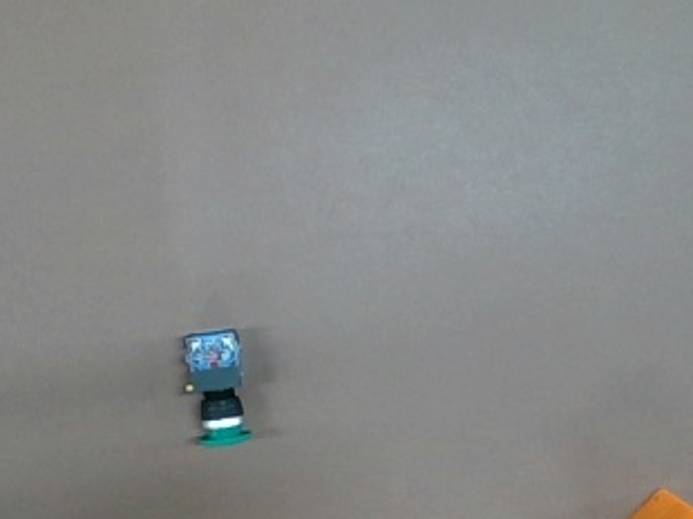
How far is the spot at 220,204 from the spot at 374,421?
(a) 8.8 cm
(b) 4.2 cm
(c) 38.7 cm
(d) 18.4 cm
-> d
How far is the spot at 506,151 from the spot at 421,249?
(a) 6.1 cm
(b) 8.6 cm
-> b
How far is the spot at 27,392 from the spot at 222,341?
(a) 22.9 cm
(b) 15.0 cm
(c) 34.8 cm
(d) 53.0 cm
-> b
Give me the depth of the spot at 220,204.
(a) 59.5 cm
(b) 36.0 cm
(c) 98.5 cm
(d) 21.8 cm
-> a
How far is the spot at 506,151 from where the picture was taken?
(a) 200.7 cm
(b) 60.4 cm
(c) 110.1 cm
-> b
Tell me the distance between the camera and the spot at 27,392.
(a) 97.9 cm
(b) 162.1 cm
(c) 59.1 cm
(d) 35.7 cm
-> c
